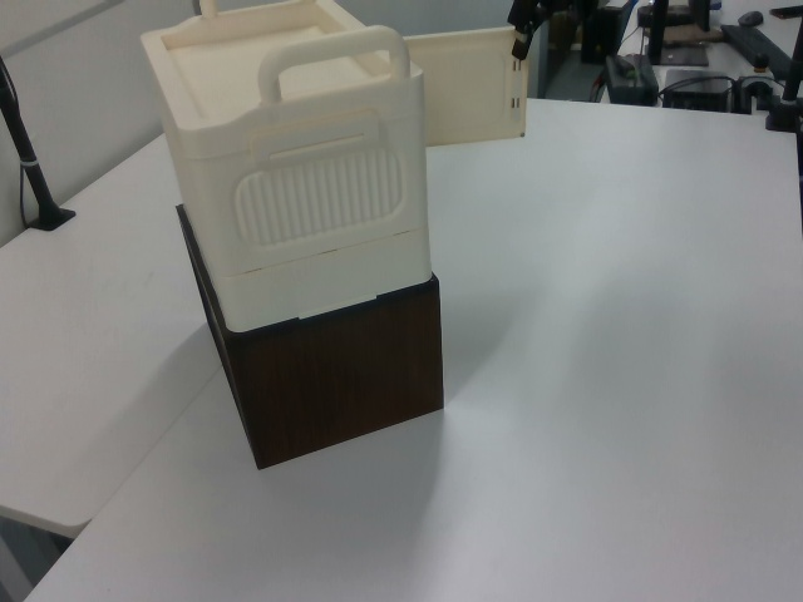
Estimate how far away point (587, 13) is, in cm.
106.5
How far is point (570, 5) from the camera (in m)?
1.027
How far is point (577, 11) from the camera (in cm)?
103.6
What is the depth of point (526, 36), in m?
1.018
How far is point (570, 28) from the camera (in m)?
1.073
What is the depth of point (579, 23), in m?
1.063
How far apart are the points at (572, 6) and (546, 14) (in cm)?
6.0
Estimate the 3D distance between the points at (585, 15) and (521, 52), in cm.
12.0
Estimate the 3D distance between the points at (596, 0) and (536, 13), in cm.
11.1
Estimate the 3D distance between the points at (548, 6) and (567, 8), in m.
0.044
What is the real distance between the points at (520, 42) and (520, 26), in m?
0.032
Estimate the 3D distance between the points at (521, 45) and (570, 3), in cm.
8.7
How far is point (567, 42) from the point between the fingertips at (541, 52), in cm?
4.6
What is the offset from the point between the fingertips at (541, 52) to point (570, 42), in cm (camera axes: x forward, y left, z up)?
1.0, -4.3, 1.7
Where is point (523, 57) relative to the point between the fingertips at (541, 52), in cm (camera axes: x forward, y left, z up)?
-3.5, 3.0, -1.8
